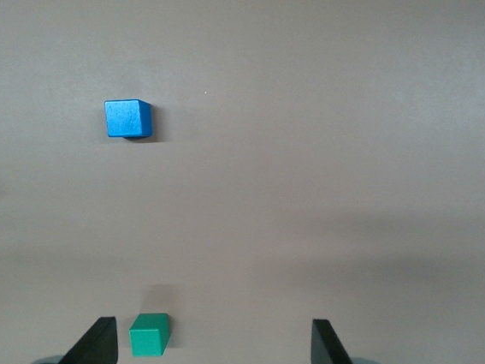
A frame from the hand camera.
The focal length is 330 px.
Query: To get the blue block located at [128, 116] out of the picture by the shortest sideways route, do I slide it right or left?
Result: Left
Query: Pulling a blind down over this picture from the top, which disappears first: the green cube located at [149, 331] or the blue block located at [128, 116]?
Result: The blue block
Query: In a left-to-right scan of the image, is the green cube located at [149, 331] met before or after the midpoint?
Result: Before
